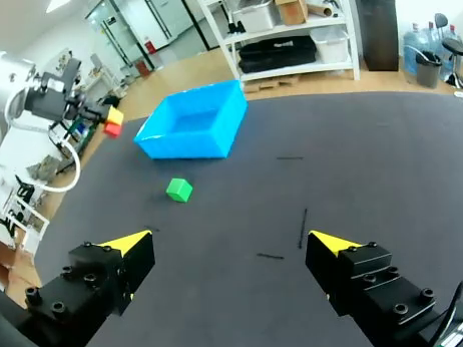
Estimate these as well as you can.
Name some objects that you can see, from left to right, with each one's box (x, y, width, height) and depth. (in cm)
white desk: [82, 70, 33, 31], 342.7 cm
blue plastic bin: [134, 80, 113, 78], 51.7 cm
green cube: [166, 179, 26, 24], 35.7 cm
white metal shelf: [222, 15, 124, 30], 126.6 cm
black bag: [239, 35, 77, 38], 174.0 cm
white metal shelf: [241, 59, 113, 22], 156.8 cm
white plastic box: [310, 26, 39, 37], 137.8 cm

